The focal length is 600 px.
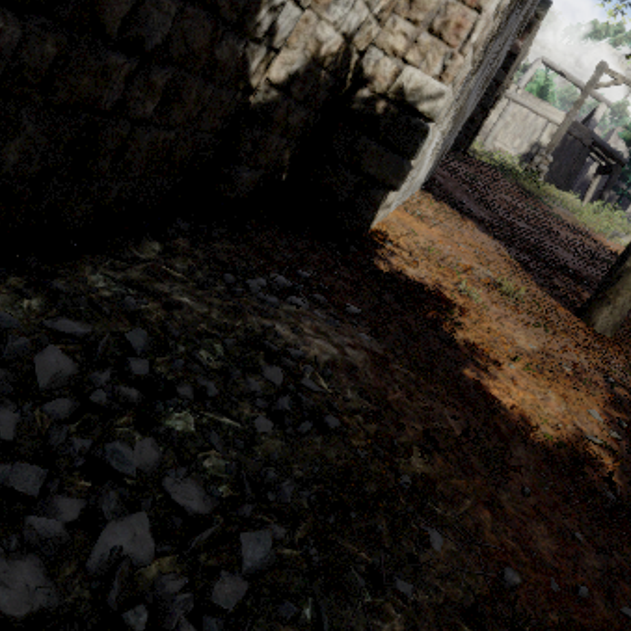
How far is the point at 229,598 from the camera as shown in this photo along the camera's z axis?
239 centimetres

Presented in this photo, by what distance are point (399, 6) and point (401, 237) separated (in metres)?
2.78

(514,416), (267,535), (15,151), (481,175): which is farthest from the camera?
(481,175)

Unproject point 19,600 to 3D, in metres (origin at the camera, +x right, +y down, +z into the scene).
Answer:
(-0.90, 0.86, 2.09)

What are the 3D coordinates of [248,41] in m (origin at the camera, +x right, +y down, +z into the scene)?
(-0.50, -2.07, 4.33)

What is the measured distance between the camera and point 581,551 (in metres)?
3.65

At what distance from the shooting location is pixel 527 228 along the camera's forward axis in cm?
1217

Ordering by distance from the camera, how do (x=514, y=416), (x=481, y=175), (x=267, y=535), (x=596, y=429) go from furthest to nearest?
1. (x=481, y=175)
2. (x=596, y=429)
3. (x=514, y=416)
4. (x=267, y=535)

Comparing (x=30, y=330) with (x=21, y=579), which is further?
(x=30, y=330)

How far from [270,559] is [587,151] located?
106 ft

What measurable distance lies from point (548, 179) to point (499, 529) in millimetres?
30734

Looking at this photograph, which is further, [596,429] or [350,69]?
[350,69]

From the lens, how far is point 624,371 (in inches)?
264

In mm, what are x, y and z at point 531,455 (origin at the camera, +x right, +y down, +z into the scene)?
(1570, 989, 4318)

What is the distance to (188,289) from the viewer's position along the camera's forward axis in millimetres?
4137

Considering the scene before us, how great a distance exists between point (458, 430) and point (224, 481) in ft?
6.04

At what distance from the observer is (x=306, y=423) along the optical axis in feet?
11.2

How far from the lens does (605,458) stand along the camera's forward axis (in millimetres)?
4740

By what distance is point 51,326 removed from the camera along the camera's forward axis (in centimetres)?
318

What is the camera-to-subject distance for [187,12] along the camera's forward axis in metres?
3.44

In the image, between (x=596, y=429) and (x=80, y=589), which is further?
(x=596, y=429)

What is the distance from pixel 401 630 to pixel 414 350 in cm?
248

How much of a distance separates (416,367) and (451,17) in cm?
379
